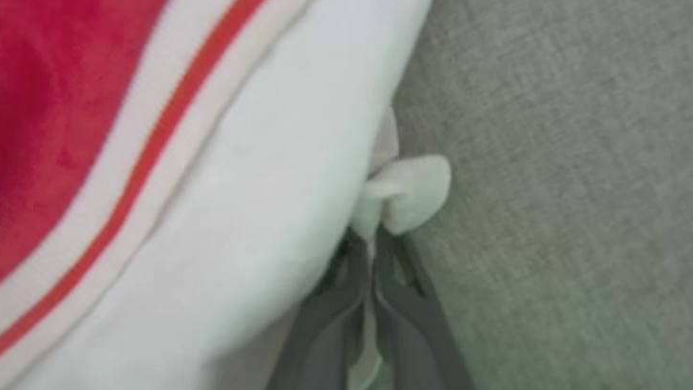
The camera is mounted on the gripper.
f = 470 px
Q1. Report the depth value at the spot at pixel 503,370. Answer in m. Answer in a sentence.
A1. The camera is separated from the spot at pixel 503,370 by 0.096 m.

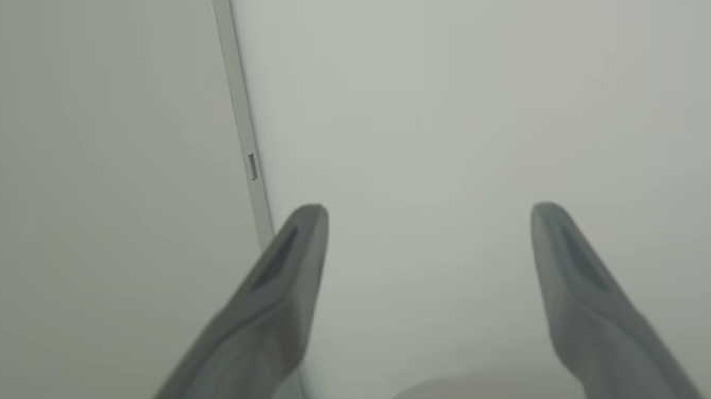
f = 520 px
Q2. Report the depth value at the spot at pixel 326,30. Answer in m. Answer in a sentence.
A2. The camera is separated from the spot at pixel 326,30 by 0.655 m.

